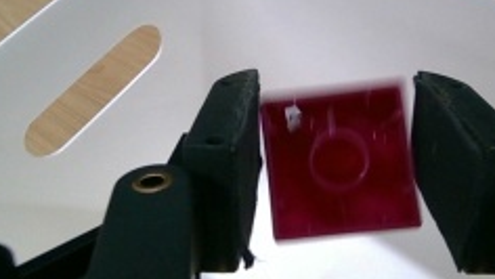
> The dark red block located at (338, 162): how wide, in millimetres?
The dark red block located at (338, 162) is approximately 30 millimetres in width.
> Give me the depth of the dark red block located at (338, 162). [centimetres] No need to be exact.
Seen from the camera, the dark red block located at (338, 162) lies at a depth of 10 centimetres.
